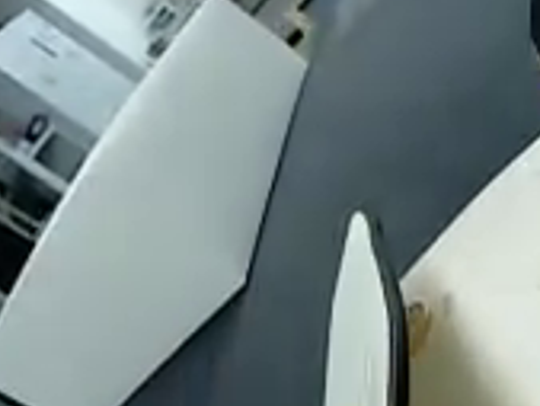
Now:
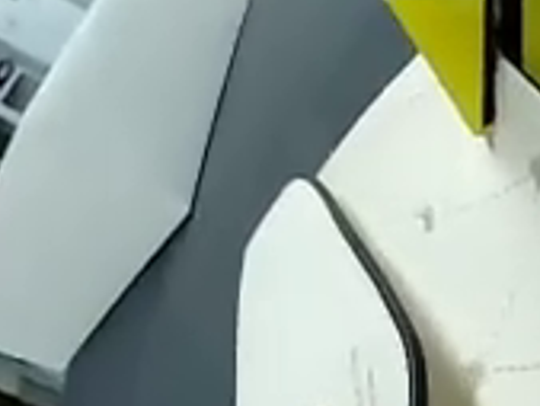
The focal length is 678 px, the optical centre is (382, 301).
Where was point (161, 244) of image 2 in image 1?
[214, 311]
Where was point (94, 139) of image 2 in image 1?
[154, 198]
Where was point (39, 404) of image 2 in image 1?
out of view
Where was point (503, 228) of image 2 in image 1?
out of view
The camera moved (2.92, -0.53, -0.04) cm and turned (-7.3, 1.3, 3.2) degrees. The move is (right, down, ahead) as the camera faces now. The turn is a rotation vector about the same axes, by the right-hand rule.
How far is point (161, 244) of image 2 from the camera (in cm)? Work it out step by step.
Match in image 1: (214, 311)
Lens distortion: too large to triangulate
Estimated depth ≈ 52.2 cm
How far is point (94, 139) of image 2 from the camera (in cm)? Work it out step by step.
Match in image 1: (154, 198)
Lens distortion: too large to triangulate
Estimated depth ≈ 46.3 cm
